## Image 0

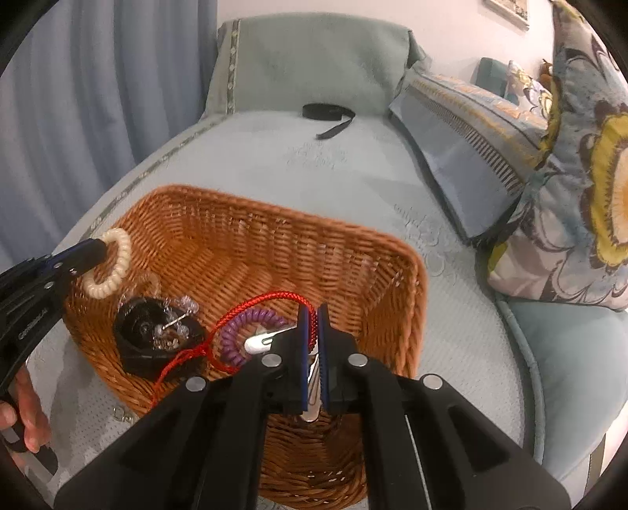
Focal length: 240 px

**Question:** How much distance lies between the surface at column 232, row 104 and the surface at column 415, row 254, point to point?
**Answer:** Around 95.3 centimeters, point to point.

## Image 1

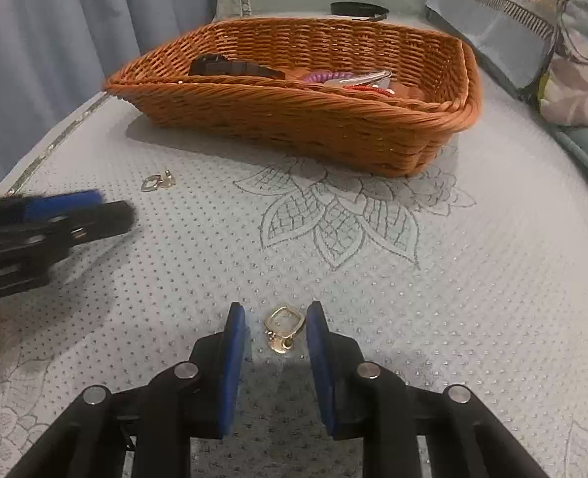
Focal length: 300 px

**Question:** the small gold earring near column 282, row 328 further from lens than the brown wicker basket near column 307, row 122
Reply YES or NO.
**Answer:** NO

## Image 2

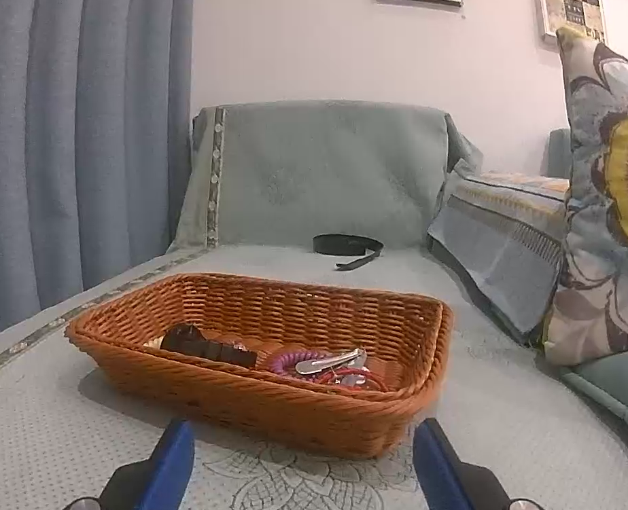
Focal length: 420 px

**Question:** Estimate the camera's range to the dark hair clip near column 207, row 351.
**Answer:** About 26.6 centimeters.

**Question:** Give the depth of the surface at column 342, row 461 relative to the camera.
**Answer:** It's about 24.1 centimeters away.

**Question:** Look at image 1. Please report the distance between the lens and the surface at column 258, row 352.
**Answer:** I'd say 11.8 centimeters.

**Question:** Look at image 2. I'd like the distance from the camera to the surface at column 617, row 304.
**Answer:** Approximately 32.5 centimeters.

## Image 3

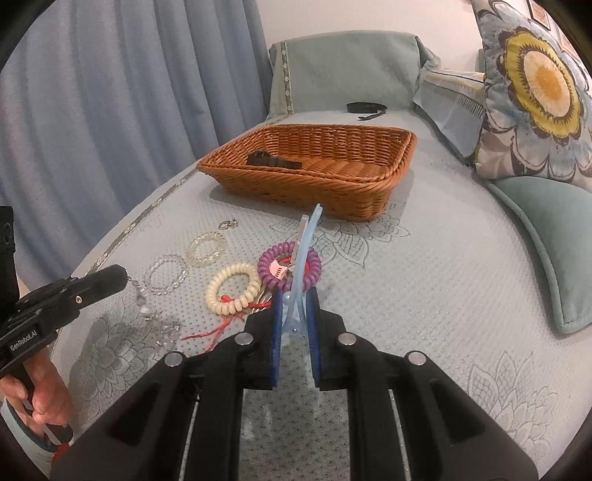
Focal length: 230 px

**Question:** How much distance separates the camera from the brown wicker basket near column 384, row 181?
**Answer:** Approximately 17.4 centimeters.

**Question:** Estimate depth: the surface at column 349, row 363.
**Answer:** I'd say 7.0 centimeters.

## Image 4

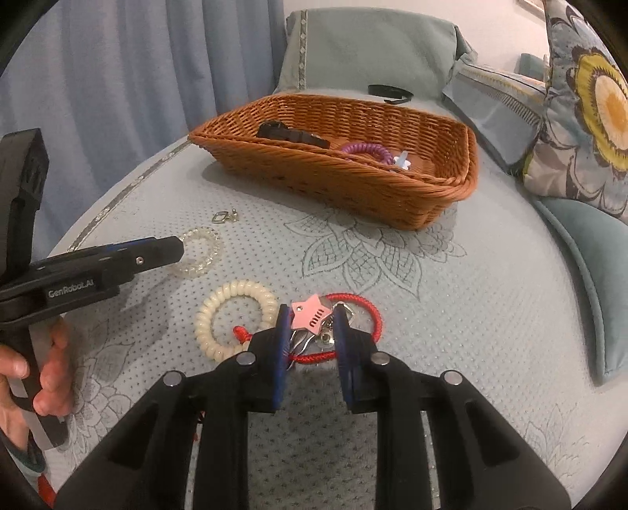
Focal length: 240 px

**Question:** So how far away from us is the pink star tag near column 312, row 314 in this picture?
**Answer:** 13.1 centimeters, roughly.

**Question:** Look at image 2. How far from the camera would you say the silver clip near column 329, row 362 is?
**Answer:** Roughly 31.0 centimeters from the viewpoint.

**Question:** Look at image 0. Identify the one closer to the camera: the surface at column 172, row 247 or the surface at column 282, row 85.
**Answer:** It's the surface at column 172, row 247.

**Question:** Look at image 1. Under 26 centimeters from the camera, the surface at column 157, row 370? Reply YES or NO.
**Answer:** YES

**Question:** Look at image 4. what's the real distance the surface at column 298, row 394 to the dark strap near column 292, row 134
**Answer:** Estimated: 18.9 centimeters.

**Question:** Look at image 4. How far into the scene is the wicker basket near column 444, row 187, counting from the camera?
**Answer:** It's roughly 12.1 centimeters from the lens.

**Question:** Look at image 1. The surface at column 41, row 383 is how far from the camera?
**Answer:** It's 10.6 centimeters away.

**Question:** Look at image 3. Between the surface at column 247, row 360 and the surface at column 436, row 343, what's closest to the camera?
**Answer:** The nearer one is the surface at column 247, row 360.

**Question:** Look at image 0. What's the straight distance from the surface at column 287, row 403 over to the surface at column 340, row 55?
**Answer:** It's about 99.9 centimeters.

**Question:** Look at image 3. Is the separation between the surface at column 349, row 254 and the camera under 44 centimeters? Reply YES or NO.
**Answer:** YES

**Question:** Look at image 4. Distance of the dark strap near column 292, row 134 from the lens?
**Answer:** Approximately 18.6 centimeters.

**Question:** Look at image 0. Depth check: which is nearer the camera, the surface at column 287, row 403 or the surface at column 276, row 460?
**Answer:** It's the surface at column 287, row 403.

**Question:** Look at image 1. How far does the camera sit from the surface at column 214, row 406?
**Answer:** The depth is 6.7 centimeters.

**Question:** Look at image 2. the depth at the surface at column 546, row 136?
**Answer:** Its depth is about 128.8 centimeters.

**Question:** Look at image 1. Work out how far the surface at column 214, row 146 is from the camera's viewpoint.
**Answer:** 21.7 centimeters from the camera.

